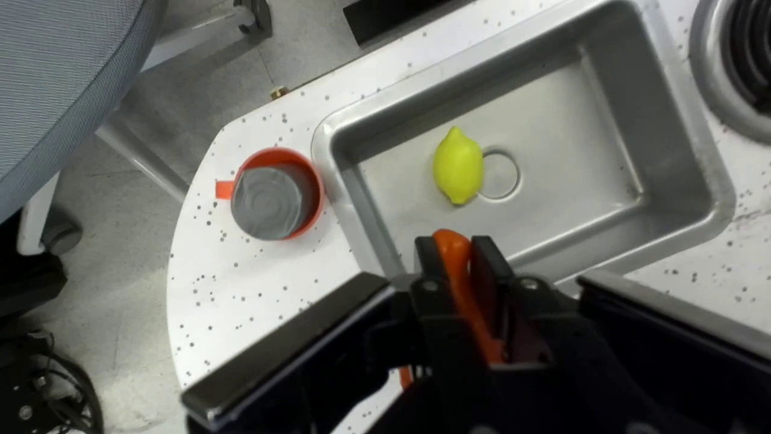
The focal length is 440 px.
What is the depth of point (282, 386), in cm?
8.9
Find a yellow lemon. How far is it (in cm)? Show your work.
Pixel: (459, 166)
Endpoints: (436, 149), (481, 186)
Size in pixels = sqrt((481 - 436)^2 + (186 - 149)^2) = 58 px
Physical size ≈ 4.6 cm
Distance = focal length * physical size / size in pixels = 440 * 4.6 / 58 = 34.9 cm
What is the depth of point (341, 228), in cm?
31.9
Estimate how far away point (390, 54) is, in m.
0.306
